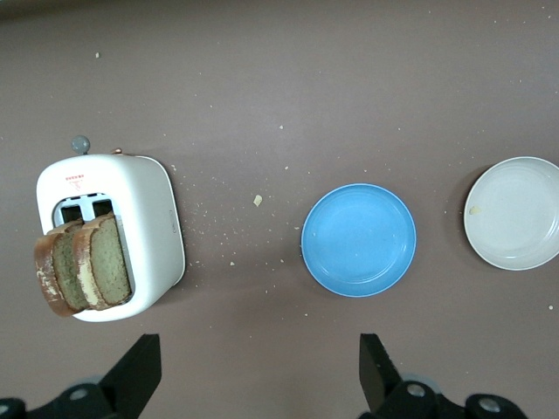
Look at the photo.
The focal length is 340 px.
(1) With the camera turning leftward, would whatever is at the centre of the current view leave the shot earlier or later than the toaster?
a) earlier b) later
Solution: a
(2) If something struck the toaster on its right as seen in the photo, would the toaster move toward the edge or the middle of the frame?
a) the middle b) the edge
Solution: b
